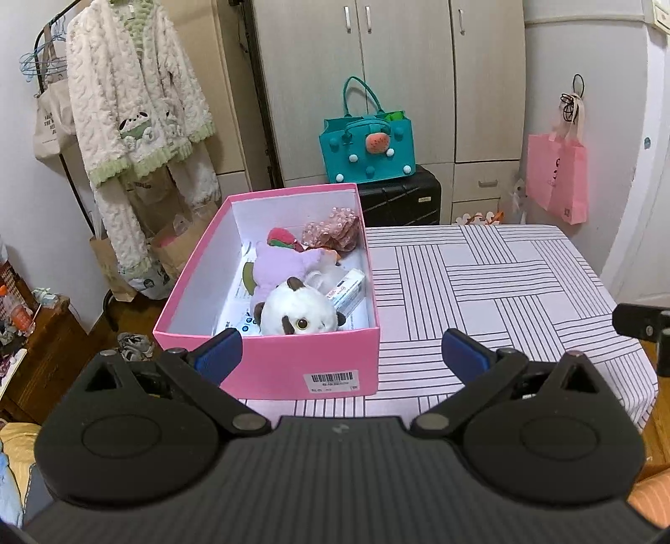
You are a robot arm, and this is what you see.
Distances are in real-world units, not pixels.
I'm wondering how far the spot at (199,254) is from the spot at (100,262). 117.2 centimeters
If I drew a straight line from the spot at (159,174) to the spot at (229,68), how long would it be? 53.6 centimeters
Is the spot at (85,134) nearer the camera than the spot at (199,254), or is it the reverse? the spot at (199,254)
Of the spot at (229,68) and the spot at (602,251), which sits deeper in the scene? the spot at (229,68)
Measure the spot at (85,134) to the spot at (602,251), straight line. 155.9 centimeters
